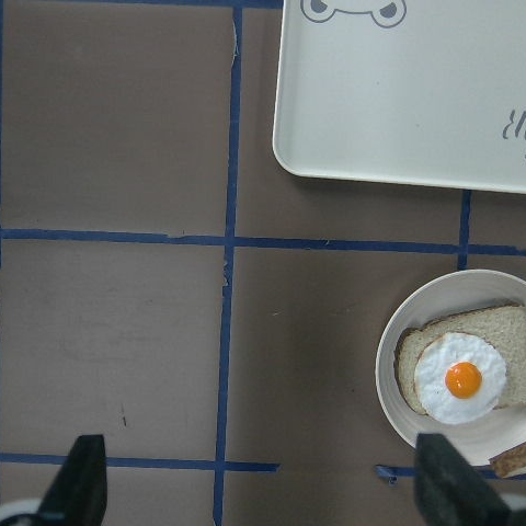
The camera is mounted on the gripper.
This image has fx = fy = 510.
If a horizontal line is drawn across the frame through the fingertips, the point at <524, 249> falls above it.
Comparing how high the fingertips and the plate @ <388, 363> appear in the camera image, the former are lower.
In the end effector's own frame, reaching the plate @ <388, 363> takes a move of 15.8 cm right, 8.1 cm down and 34.6 cm forward.
